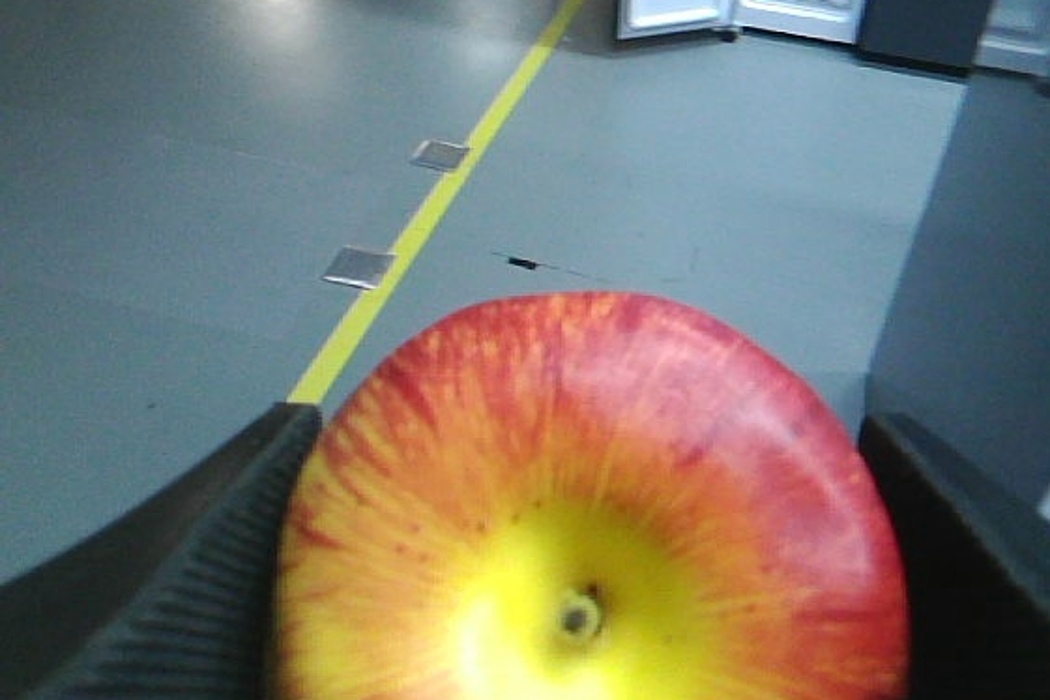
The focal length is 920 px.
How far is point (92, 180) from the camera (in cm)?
211.1
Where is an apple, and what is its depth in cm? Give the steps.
Position in the image: (583, 508)
Edges: (291, 507), (882, 507)
Size in the image = 882 − 291 = 591 px
Physical size ≈ 6.2 cm
Depth = focal length × physical size / size in the image = 920 × 6.2 / 591 = 9.7 cm
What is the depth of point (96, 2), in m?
2.791
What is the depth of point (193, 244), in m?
1.949
